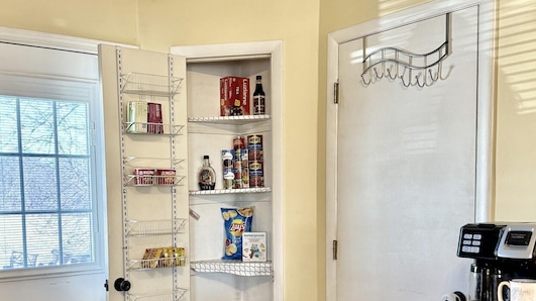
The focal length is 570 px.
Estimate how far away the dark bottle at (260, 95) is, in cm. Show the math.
Opposite edges: (259, 74), (259, 115)
Real size ≈ 22.7 cm
Apparent size = 115 − 74 = 41 px
Distance = focal length × real size ÷ apparent size = 570 × 22.7 ÷ 41 = 315.6 cm
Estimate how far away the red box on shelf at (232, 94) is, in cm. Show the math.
Opposite edges: (234, 76), (234, 116)
Real size ≈ 22.5 cm
Apparent size = 116 − 76 = 40 px
Distance = focal length × real size ÷ apparent size = 570 × 22.5 ÷ 40 = 320.6 cm
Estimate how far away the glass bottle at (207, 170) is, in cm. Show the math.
Opposite edges: (206, 155), (206, 191)
Real size ≈ 20.2 cm
Apparent size = 191 − 155 = 36 px
Distance = focal length × real size ÷ apparent size = 570 × 20.2 ÷ 36 = 319.8 cm
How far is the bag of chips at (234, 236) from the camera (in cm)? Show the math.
Opposite edges: (235, 207), (237, 260)
Real size ≈ 30.5 cm
Apparent size = √((237 − 235)² + (260 − 207)²) = 53 px
Distance = focal length × real size ÷ apparent size = 570 × 30.5 ÷ 53 = 328.0 cm
